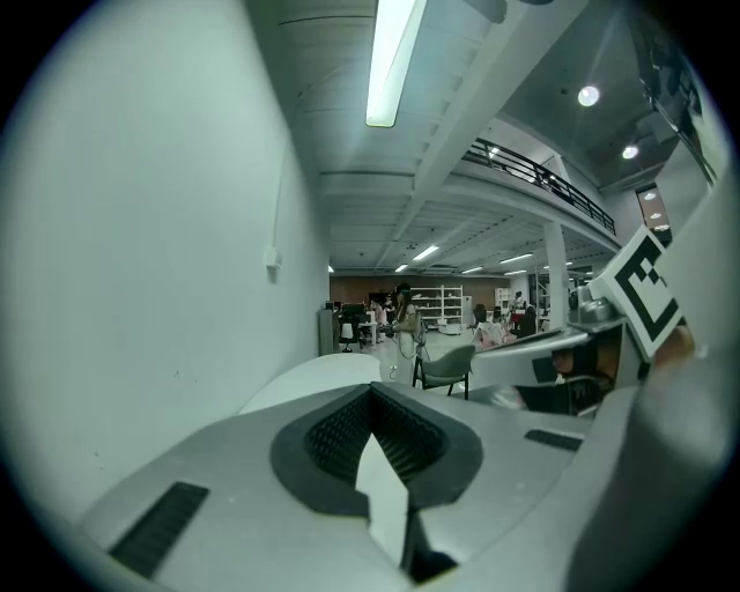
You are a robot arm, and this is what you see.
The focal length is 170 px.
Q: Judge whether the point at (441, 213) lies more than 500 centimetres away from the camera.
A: Nope.
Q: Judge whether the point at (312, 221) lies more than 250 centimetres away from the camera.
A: Nope.
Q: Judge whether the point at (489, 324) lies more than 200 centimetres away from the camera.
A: Yep.
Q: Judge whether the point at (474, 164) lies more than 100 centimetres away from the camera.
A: Yep.
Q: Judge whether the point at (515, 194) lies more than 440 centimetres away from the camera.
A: Nope.
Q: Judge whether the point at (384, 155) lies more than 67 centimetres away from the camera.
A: Yep.
